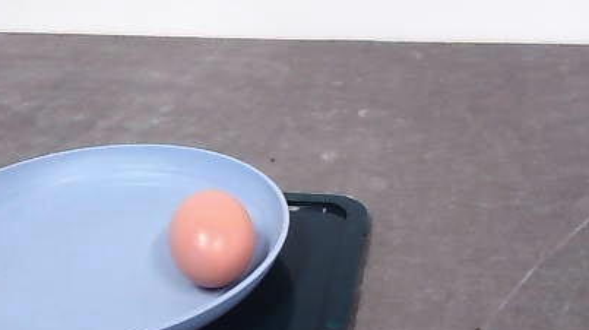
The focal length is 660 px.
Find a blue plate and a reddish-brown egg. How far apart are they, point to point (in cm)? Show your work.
Blue plate: pixel (40, 260), depth: about 36.4 cm
Reddish-brown egg: pixel (212, 238), depth: about 31.6 cm
Offset across the image: about 10.1 cm
Depth offset = 36.4 - 31.6 = 4.8 cm
Straight-line distance = sqrt(offset across the image^2 + depth offset^2) = sqrt(10.1^2 + 4.8^2) = 11.2 cm
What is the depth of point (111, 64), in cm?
67.1
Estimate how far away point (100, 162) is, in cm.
42.5
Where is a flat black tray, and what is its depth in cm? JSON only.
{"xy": [310, 319], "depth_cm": 32.2}
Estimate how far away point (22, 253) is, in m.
0.37
